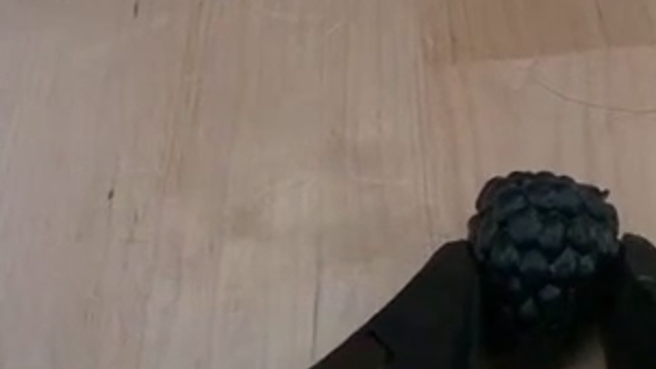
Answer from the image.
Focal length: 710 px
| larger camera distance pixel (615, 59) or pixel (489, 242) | Pixel (615, 59) |
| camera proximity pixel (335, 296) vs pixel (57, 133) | Pixel (335, 296) |
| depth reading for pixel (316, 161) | 0.13 m |
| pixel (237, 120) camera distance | 0.13 m |
